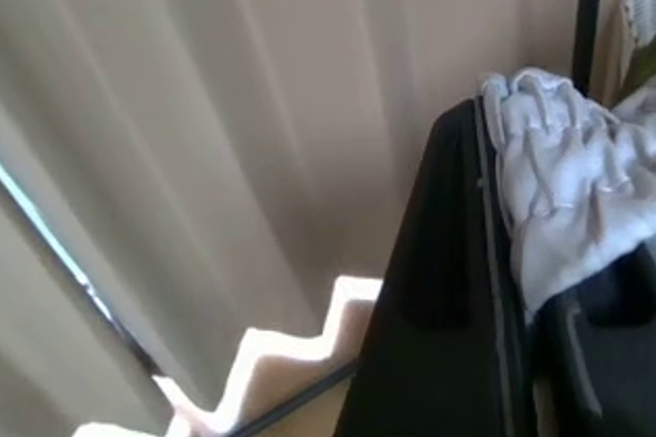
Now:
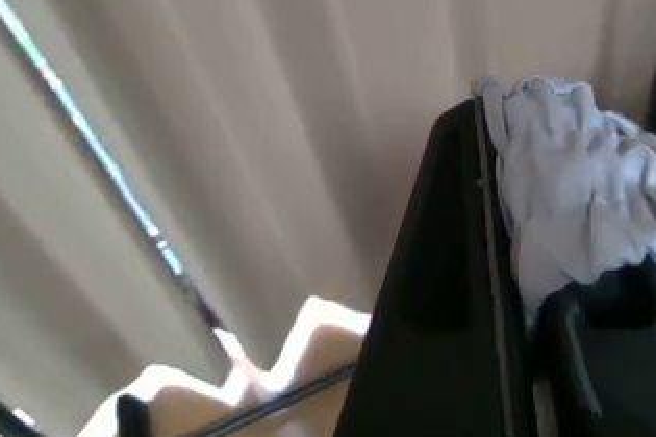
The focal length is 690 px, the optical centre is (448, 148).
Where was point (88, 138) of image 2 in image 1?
[5, 183]
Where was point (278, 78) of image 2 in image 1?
[203, 105]
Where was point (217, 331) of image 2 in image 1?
[155, 378]
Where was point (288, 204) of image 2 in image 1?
[222, 236]
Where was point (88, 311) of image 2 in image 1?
[13, 372]
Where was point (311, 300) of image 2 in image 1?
[249, 333]
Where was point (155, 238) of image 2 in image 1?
[83, 284]
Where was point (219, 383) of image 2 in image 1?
[160, 433]
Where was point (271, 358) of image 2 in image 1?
[215, 398]
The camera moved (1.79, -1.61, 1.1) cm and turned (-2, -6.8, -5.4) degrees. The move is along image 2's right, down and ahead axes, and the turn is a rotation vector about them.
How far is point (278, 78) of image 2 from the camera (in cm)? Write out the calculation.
In image 1: (203, 105)
Lens distortion: small
Corrected for the turn = (203, 105) rotated by (2, 6.8, 5.4) degrees = (297, 64)
Parallax in x = 297 - 278 = 19 px
Pixels from centre = 297 - 448 = -151 px
Depth = (focal length * move right - pixels from centre * move ahead) / parallax = (690 * 1.79 - (-151) * 1.1) / 19 = (1235.1 - (-166.1)) / 19 = 1401.2 / 19 = 73.7 cm
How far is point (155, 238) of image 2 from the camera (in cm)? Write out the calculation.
In image 1: (83, 284)
Lens distortion: small
Corrected for the turn = (83, 284) rotated by (2, 6.8, 5.4) degrees = (174, 223)
Parallax in x = 174 - 155 = 19 px
Pixels from centre = 174 - 448 = -274 px
Depth = (focal length * move right - pixels from centre * move ahead) / parallax = (690 * 1.79 - (-274) * 1.1) / 19 = (1235.1 - (-301.4)) / 19 = 1536.5 / 19 = 80.9 cm
